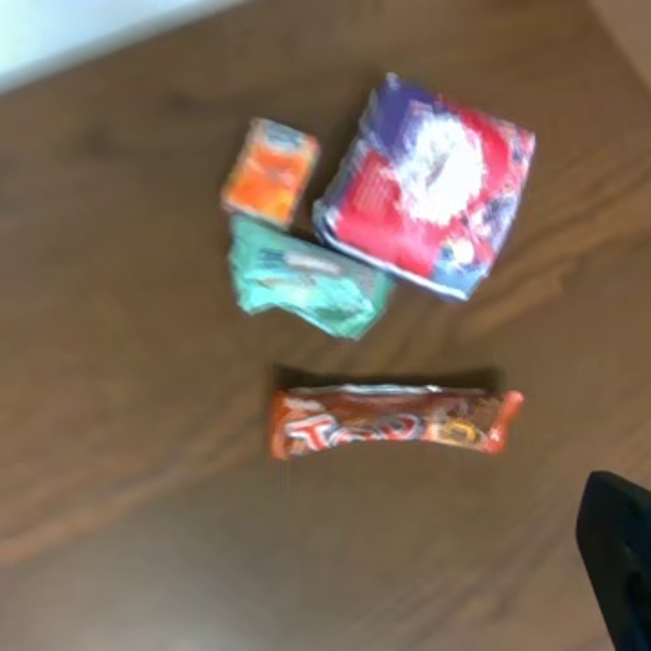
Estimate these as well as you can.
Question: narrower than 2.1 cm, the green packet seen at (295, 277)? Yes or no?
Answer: no

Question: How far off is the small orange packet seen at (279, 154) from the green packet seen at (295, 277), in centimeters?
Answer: 10

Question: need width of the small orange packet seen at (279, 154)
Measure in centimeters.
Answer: 5

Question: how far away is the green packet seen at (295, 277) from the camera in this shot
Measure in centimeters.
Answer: 42

